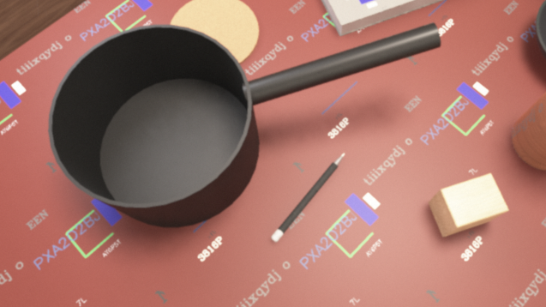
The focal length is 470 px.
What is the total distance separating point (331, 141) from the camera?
48.5 centimetres

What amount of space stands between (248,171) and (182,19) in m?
0.21

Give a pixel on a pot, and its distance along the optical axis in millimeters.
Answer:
(182, 117), 502 millimeters

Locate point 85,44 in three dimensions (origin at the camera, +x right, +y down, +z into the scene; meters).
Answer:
(-0.211, -0.123, 0.546)

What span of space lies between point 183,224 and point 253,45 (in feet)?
0.69

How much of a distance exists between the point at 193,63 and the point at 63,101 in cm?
12.7

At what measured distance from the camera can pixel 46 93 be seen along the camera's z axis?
0.53 meters

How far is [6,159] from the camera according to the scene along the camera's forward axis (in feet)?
1.65

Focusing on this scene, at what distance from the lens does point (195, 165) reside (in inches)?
18.99

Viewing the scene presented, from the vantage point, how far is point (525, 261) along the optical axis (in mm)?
430

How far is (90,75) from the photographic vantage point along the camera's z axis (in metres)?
0.45

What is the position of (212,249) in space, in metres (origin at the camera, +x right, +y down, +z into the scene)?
(-0.058, 0.092, 0.456)

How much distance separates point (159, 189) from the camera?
0.48 metres

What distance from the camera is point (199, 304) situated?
0.44m

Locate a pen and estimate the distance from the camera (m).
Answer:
[306,200], 0.458 m
